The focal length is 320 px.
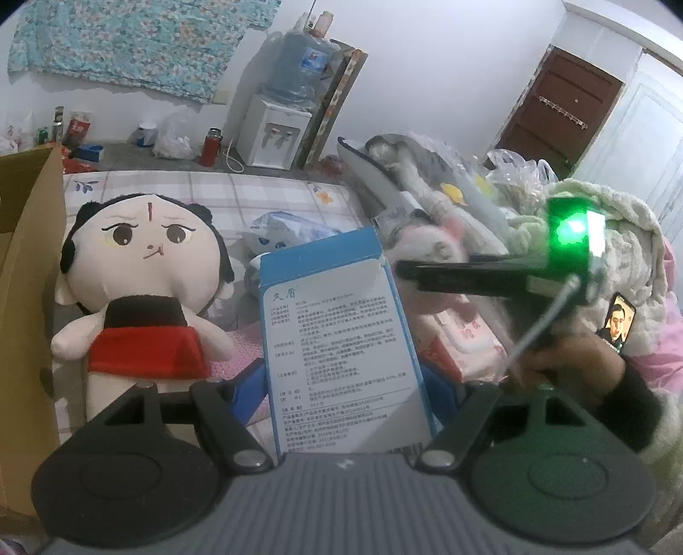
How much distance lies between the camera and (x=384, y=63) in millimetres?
1612

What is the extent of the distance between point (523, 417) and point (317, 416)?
0.09 m

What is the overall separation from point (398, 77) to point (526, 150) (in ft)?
4.95

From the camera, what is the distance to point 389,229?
561 millimetres

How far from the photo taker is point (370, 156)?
65.1 centimetres

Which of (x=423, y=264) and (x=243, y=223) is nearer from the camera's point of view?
(x=423, y=264)

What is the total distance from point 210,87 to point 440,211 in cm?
150.6

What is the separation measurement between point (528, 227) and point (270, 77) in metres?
1.49

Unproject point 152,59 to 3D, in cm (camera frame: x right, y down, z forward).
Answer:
(-93.8, -113.9, 103.0)

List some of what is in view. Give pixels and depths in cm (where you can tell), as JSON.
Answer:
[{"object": "checked bed sheet", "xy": [256, 188], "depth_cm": 52.5}, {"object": "blue-and-white printed carton", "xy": [342, 342], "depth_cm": 14.7}, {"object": "brown cardboard box", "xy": [26, 265]}]

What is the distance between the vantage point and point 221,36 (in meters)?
1.13

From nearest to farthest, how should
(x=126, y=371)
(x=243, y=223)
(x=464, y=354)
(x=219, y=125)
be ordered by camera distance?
(x=126, y=371), (x=464, y=354), (x=243, y=223), (x=219, y=125)

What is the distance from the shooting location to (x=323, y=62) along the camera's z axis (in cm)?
131.5

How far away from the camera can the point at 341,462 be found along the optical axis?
6.0 cm

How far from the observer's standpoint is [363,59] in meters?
1.44

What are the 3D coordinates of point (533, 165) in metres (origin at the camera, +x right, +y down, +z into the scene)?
(0.475, -0.318, 0.651)

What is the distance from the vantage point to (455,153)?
0.72m

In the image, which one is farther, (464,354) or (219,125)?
(219,125)
